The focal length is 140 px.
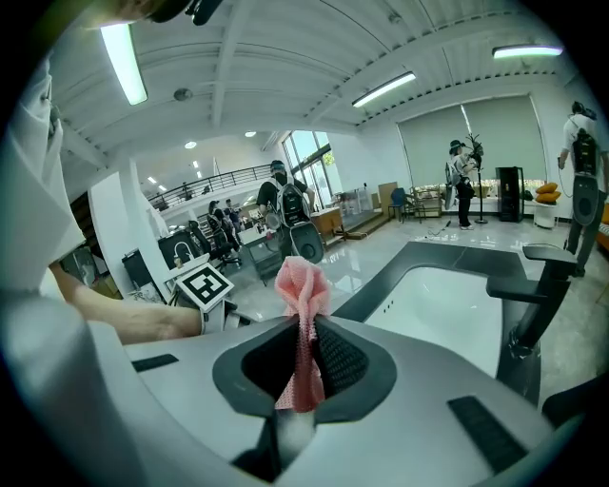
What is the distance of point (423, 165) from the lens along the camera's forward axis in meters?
2.740

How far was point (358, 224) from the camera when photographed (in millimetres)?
3413

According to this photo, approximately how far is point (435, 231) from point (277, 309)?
2.911 meters

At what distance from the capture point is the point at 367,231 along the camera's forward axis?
3.012 meters

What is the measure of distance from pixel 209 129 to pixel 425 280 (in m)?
3.131

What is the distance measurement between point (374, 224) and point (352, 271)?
1903 mm

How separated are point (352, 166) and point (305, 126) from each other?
2.199 metres

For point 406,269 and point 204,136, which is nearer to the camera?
point 406,269

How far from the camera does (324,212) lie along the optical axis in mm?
2731

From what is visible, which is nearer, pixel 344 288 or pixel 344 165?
pixel 344 288

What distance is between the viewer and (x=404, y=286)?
373mm

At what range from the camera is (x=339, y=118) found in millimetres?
2972

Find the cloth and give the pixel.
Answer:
[303, 291]

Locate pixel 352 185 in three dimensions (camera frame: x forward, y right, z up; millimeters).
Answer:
(4523, 1504, 2005)

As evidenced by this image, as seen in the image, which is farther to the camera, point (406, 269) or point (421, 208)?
point (421, 208)

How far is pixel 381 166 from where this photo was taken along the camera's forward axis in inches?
141.88

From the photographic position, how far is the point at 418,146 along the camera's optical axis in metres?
2.649

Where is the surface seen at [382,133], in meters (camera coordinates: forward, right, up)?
(3.152, 2.068, 3.097)
